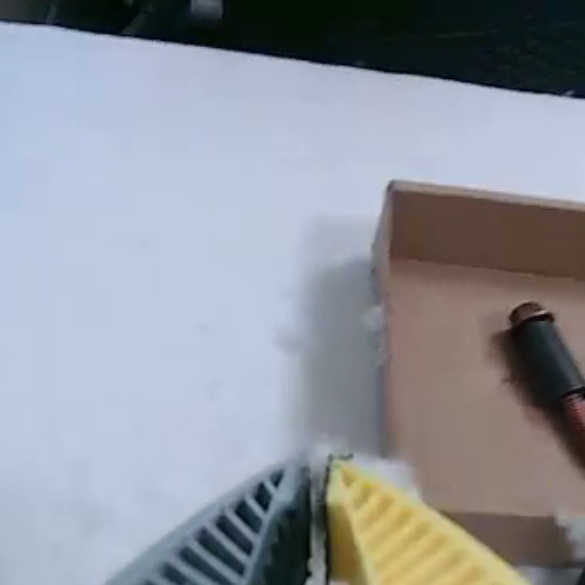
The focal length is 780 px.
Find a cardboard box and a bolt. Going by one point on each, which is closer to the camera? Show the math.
Cardboard box: at (463, 254), depth ≈ 35.9 cm
Bolt: at (547, 361), depth ≈ 31.3 cm
Compare the depths: 31.3 < 35.9
Answer: bolt
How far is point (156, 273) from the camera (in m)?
0.335
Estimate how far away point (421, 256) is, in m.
0.361
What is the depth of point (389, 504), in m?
0.115
